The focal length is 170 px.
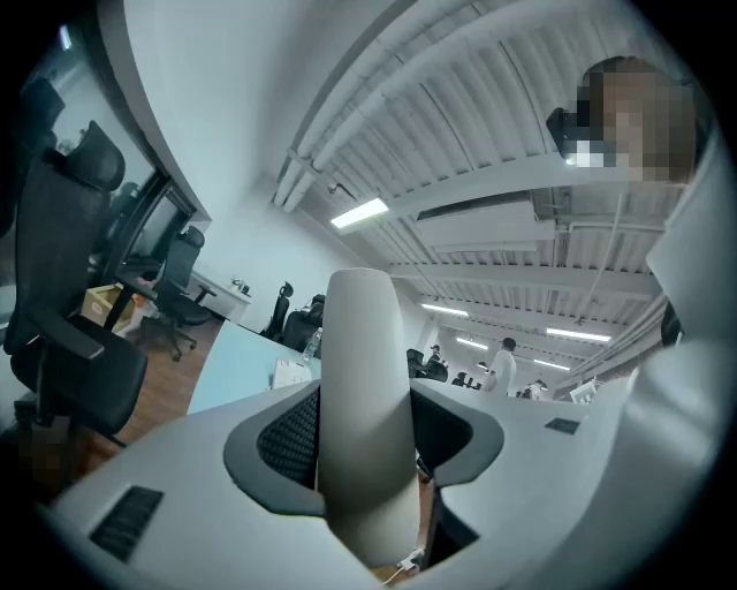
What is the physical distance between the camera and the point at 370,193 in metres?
2.614

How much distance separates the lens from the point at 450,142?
4.517ft

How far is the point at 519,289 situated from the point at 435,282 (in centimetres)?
209.5

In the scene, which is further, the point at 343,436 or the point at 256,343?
the point at 256,343

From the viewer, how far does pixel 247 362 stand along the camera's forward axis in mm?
589

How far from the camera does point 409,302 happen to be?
5123mm

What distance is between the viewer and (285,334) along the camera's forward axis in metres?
1.122

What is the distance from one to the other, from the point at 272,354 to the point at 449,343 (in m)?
5.351

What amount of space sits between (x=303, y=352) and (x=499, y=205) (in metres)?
2.308

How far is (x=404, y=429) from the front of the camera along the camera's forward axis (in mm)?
84

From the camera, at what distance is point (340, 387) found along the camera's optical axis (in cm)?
8.9

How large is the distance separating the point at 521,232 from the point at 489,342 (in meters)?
4.005

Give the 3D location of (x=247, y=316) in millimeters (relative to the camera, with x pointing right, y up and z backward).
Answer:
(-2119, -406, -2712)

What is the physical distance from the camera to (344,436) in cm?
7.8

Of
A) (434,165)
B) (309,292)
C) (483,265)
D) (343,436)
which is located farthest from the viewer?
(309,292)

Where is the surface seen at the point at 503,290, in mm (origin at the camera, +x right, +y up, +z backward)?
(3073, 55, -3331)

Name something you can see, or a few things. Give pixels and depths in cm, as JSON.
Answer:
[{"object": "handset", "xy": [366, 392], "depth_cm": 8.6}]
